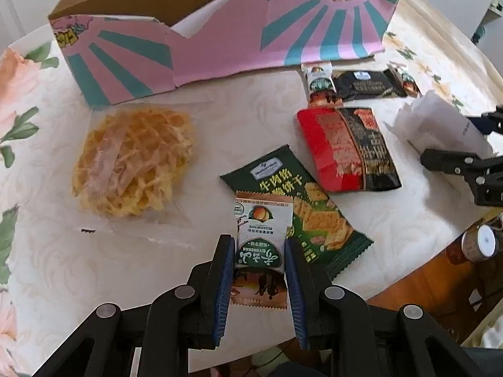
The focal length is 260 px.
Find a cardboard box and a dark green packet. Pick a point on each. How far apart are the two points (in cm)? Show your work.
Cardboard box: pixel (122, 46), depth ≈ 15.4 cm
Dark green packet: pixel (329, 240), depth ≈ 14.5 cm
Offset in the image plane ≈ 19.2 cm
Depth offset = 15.4 - 14.5 = 0.9 cm
Total distance = √(offset in the image plane² + depth offset²) = √(19.2² + 0.9²) = 19.2 cm
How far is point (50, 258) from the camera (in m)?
0.130
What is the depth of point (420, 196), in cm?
17.4
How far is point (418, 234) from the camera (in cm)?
15.8
